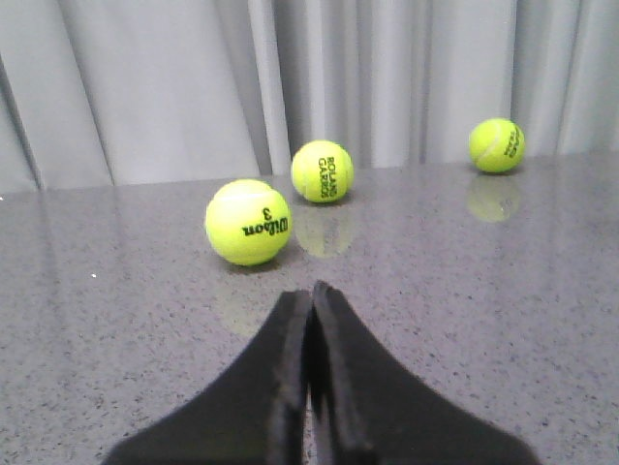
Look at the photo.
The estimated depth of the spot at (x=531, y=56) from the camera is 24 inches.
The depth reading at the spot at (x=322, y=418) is 4 inches.
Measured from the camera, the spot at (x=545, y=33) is 24 inches away.
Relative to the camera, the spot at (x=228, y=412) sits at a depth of 3 inches.
